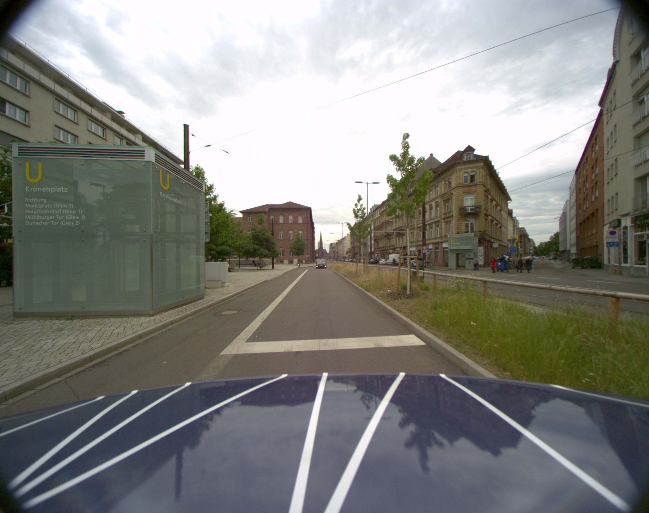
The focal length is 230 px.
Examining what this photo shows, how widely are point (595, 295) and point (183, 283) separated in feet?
52.7

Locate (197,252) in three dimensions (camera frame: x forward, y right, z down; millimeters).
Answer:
(8182, -4616, -244)

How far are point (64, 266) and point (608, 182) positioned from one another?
38.6 meters

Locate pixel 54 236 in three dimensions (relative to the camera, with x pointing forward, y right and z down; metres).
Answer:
(5.69, -6.78, -0.56)

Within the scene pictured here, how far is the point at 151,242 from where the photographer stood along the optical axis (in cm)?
595

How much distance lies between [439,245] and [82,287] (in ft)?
138

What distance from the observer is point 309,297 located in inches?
384

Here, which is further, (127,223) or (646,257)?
(646,257)

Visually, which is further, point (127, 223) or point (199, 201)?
point (199, 201)

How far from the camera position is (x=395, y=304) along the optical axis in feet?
25.3

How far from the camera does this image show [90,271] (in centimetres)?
574

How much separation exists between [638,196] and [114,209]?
1161 inches

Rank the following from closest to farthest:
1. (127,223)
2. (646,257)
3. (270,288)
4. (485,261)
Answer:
(127,223)
(270,288)
(646,257)
(485,261)

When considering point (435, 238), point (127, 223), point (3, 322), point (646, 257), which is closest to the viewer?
point (127, 223)

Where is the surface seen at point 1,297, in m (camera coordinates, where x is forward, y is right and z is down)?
(9.53, -13.54, 1.61)

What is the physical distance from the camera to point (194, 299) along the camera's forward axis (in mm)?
7940

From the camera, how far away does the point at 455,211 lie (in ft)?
113

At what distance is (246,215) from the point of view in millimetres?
64966

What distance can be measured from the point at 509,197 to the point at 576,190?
453 inches

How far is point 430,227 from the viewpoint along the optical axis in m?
42.3

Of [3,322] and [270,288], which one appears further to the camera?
[270,288]

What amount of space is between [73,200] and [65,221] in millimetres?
584

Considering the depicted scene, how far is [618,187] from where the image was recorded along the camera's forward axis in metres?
17.7
